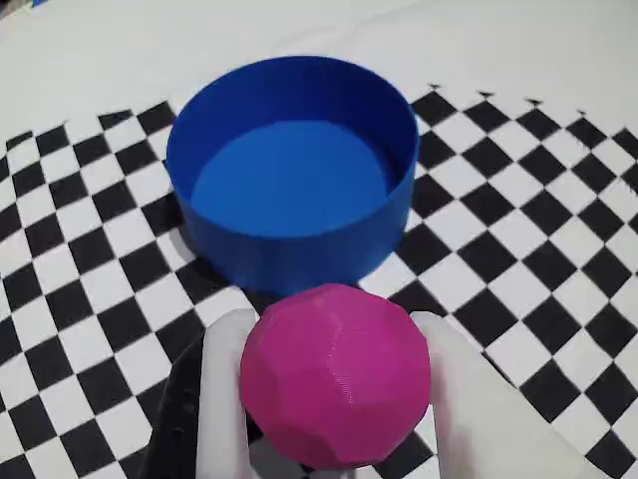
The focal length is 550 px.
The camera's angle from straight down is 34°.
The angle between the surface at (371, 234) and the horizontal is 89°.
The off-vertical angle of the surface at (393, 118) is 1°.
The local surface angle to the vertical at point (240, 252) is 1°.
